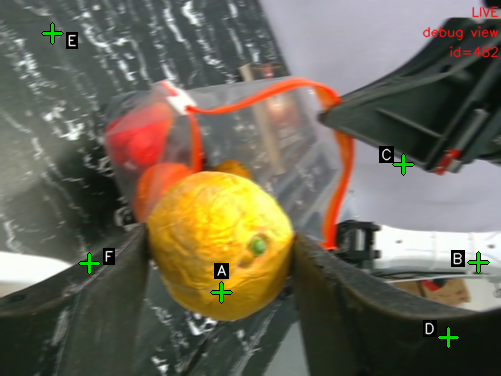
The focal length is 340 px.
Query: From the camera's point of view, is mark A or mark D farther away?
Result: mark A
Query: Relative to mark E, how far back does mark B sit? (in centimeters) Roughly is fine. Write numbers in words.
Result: fifteen centimetres
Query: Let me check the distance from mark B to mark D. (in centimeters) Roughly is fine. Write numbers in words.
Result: fifty-six centimetres
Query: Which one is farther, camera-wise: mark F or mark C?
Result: mark C
